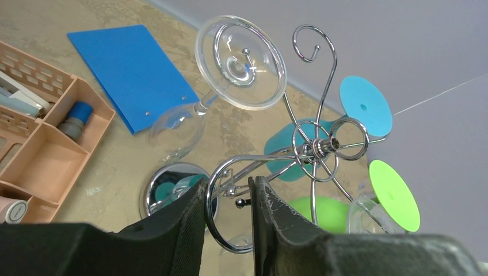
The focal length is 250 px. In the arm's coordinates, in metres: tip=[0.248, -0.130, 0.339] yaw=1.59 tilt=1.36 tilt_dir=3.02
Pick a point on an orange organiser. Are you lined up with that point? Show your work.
Orange organiser: at (40, 167)
Where the gripper would land if it went straight down: (128, 237)
Gap right in the picture ≈ -0.139 m
Gap up in the picture ≈ 0.083 m
Picture right, in the arm's axes = (cos(yaw), sin(yaw)) = (cos(1.59), sin(1.59)) = (-0.019, 1.000)
Picture up, in the arm's axes = (-sin(yaw), cos(yaw)) = (-1.000, -0.019)
Move = gap right · picture right + gap up · picture up = -0.139 · (-0.019, 1.000) + 0.083 · (-1.000, -0.019) = (-0.080, -0.141) m
Goal = tip + move = (0.248, -0.130) + (-0.080, -0.141) = (0.168, -0.271) m
Distance to move = √((-0.080)² + (-0.141)²) = 0.162 m
Lined up (within 0.02 m)? 0.162 ≥ 0.02, so no
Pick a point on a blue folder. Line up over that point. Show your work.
Blue folder: at (129, 69)
Where the gripper would land if it went straight down: (128, 237)
Gap right in the picture ≈ -0.068 m
Gap up in the picture ≈ 0.309 m
Picture right, in the arm's axes = (cos(yaw), sin(yaw)) = (cos(1.59), sin(1.59)) = (-0.019, 1.000)
Picture up, in the arm's axes = (-sin(yaw), cos(yaw)) = (-1.000, -0.019)
Move = gap right · picture right + gap up · picture up = -0.068 · (-0.019, 1.000) + 0.309 · (-1.000, -0.019) = (-0.308, -0.074) m
Goal = tip + move = (0.248, -0.130) + (-0.308, -0.074) = (-0.060, -0.204) m
Distance to move = √((-0.308)² + (-0.074)²) = 0.317 m
Lined up already (within 0.02 m)? 0.317 ≥ 0.02, so no
